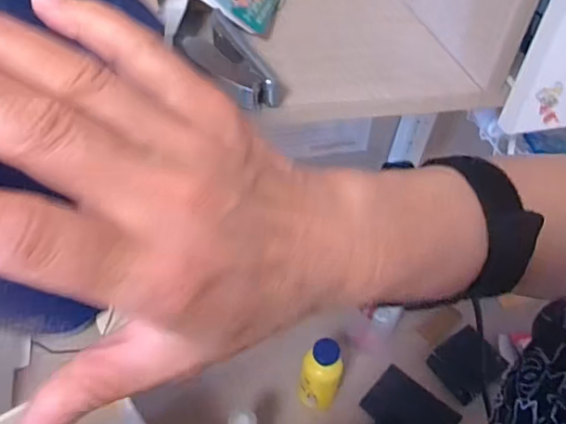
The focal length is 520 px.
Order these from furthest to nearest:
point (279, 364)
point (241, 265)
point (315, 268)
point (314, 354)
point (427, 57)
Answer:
point (279, 364) > point (314, 354) > point (427, 57) > point (315, 268) > point (241, 265)

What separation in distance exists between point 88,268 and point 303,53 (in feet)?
1.300

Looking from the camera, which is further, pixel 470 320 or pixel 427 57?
pixel 470 320

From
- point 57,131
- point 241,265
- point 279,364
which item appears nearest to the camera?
point 57,131

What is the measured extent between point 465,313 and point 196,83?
2.699 feet

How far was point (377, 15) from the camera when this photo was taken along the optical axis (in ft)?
1.847

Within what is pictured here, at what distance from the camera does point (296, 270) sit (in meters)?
0.180

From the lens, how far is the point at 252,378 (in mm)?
797

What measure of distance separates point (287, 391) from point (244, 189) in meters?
0.673

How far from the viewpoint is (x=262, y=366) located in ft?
2.633

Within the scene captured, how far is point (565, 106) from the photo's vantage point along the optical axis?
1.457 ft

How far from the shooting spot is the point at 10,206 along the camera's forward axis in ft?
0.424

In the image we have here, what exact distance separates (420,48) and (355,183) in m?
0.354

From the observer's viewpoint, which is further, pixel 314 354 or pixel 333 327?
pixel 333 327

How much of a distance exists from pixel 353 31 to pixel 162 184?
43.0cm

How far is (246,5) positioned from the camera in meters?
0.483

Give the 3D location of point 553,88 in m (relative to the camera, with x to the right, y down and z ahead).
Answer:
(0.223, -0.102, 0.425)

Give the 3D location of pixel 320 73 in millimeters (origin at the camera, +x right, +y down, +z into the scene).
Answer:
(34, -125, 468)

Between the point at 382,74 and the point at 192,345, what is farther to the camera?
the point at 382,74

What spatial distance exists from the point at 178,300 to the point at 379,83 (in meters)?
0.355

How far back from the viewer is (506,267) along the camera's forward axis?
0.234 m

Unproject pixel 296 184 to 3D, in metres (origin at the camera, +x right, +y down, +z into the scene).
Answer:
(0.005, -0.010, 0.190)

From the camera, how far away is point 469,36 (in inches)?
18.46
